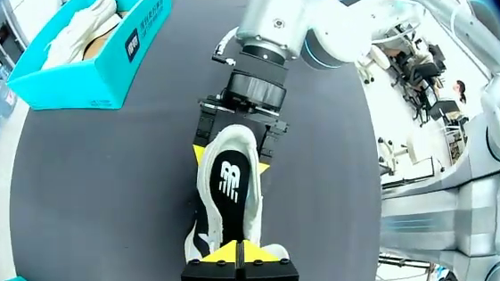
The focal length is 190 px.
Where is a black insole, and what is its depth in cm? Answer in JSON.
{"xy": [231, 167], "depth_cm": 28.8}
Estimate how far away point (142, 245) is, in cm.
26.3
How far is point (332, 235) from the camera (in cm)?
35.6
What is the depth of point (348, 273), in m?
0.350
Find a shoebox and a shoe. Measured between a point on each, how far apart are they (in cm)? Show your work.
Shoebox: pixel (96, 82), depth ~ 20.4 cm
Shoe: pixel (229, 209), depth ~ 27.5 cm
Offset across the image ~ 28.2 cm
Depth offset = 27.5 - 20.4 = 7.1 cm
Total distance = sqrt(offset across the image**2 + depth offset**2) = sqrt(28.2**2 + 7.1**2) = 29.1 cm
